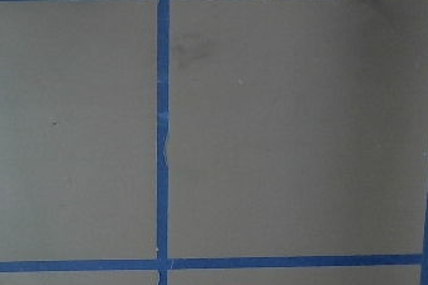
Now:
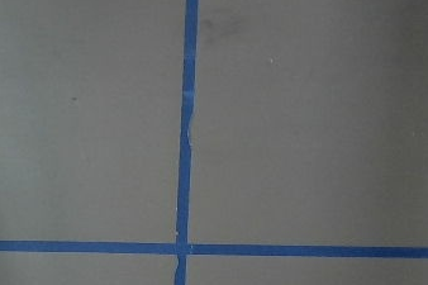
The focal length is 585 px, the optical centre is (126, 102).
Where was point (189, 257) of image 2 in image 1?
[170, 272]
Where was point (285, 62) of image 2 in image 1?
[254, 83]
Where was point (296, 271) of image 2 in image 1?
[274, 282]
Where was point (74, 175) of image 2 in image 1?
[57, 197]
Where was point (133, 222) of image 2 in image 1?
[116, 240]
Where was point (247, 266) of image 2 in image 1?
[227, 279]
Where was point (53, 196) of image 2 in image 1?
[38, 218]
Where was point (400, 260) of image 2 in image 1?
[373, 268]
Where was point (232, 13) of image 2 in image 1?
[202, 38]
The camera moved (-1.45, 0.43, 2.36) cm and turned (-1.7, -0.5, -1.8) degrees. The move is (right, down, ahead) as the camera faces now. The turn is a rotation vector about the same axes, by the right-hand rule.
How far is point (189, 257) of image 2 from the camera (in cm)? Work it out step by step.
Same point in image 1: (170, 272)
Lens distortion: small
With the camera's turn undone = (170, 272) rotated by (1.7, 0.5, 1.8) degrees = (170, 255)
Parallax in x = 170 - 189 = -19 px
Pixels from centre = 170 - 126 = 44 px
Depth = (focal length * move right - pixels from centre * move ahead) / parallax = (585 * (-1.45) - 44 * 2.36) / (-19) = (-848.25 - 103.84) / (-19) = -952.09 / (-19) = 50.1 cm
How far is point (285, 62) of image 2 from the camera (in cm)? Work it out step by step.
Same point in image 1: (254, 83)
Lens distortion: small
With the camera's turn undone = (254, 83) rotated by (1.7, 0.5, 1.8) degrees = (260, 70)
Parallax in x = 260 - 285 = -25 px
Pixels from centre = 260 - 126 = 134 px
Depth = (focal length * move right - pixels from centre * move ahead) / parallax = (585 * (-1.45) - 134 * 2.36) / (-25) = (-848.25 - 316.24) / (-25) = -1164.49 / (-25) = 46.6 cm
